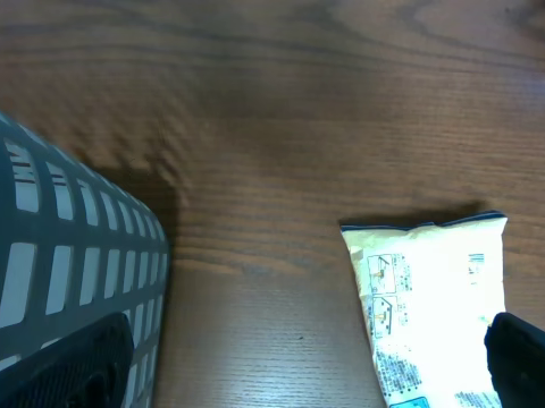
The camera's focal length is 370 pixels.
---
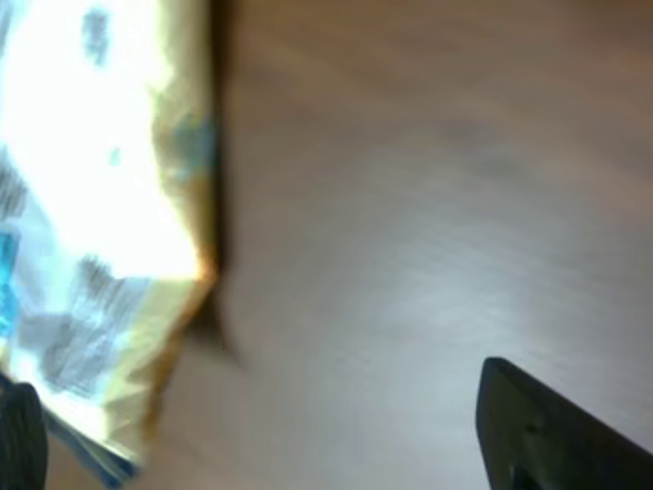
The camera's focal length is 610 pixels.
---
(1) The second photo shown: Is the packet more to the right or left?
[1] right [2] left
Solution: 2
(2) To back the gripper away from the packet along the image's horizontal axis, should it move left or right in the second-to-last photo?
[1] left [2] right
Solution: 1
